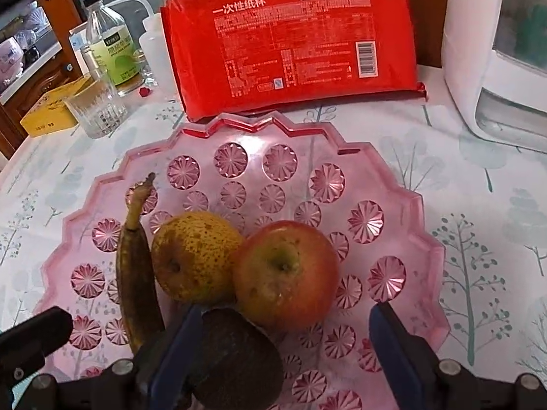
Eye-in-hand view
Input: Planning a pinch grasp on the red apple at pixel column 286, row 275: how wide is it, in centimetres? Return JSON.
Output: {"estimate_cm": 6}
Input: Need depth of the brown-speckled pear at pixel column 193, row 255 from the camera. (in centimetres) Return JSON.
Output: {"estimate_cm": 18}
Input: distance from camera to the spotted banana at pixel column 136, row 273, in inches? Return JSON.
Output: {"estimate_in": 7}
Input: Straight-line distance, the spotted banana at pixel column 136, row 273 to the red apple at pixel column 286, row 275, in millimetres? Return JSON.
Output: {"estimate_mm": 106}
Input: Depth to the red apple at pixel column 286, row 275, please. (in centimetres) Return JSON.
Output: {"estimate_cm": 16}
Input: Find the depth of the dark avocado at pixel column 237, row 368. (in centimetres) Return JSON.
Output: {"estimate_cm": 14}
